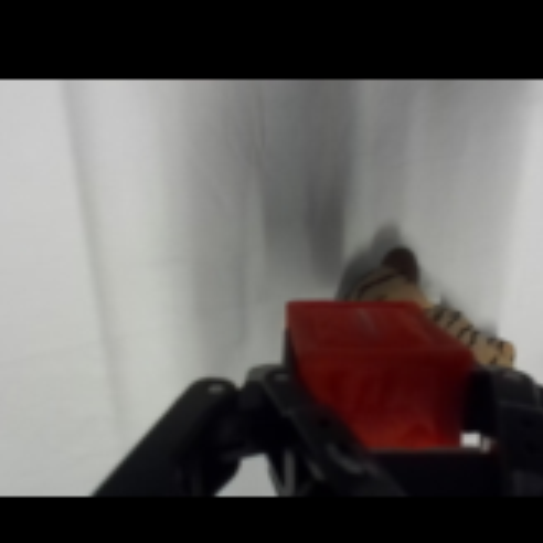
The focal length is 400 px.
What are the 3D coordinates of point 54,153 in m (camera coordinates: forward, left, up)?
(0.286, 0.147, 0.080)

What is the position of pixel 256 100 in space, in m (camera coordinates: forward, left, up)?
(0.278, 0.010, 0.115)

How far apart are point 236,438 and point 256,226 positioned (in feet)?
0.68

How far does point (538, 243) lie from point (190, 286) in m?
0.27

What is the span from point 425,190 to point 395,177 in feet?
0.08

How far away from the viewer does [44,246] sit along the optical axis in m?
0.30

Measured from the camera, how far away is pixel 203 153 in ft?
0.94

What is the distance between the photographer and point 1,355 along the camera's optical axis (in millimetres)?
322

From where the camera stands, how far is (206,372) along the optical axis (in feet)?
1.07

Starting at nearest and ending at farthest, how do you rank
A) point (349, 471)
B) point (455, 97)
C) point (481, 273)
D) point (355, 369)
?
point (349, 471) < point (355, 369) < point (455, 97) < point (481, 273)

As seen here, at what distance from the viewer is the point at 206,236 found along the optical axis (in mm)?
300

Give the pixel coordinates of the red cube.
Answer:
(375, 375)

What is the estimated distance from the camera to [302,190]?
292mm

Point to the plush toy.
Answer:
(422, 306)

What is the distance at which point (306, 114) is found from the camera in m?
0.28

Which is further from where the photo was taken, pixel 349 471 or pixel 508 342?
pixel 508 342

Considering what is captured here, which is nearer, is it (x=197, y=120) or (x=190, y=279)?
(x=197, y=120)

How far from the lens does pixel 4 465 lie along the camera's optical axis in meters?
0.35

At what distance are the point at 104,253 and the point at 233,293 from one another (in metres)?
0.10
